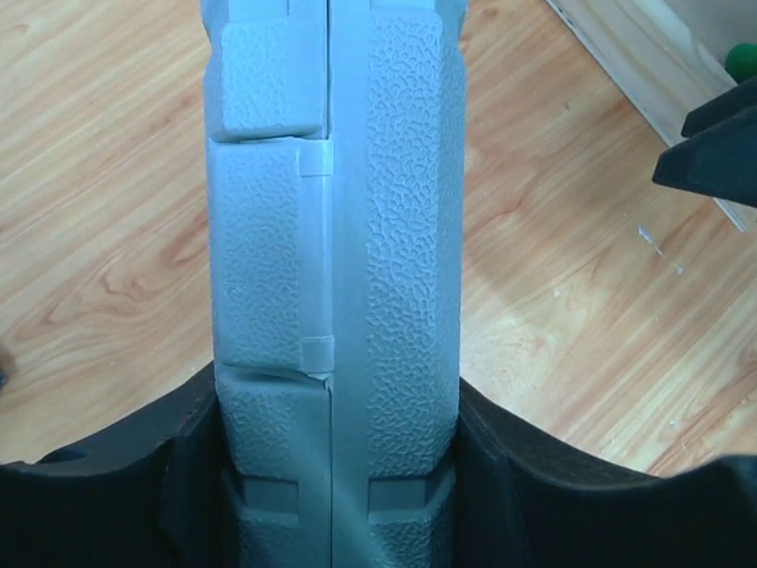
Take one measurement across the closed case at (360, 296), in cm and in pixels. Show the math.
Actual size ≈ 4.4 cm
Opposite edges: (211, 296), (459, 296)
Apparent size = 459 - 211 = 248 px
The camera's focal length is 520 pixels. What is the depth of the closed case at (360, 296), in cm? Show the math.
Distance = focal length × actual size / apparent size = 520 × 4.4 / 248 = 9.2 cm
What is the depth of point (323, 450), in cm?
8.9
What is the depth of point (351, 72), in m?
0.082
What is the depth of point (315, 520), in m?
0.091
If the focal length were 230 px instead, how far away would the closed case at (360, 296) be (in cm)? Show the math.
Distance = focal length × actual size / apparent size = 230 × 4.4 / 248 = 4.1 cm
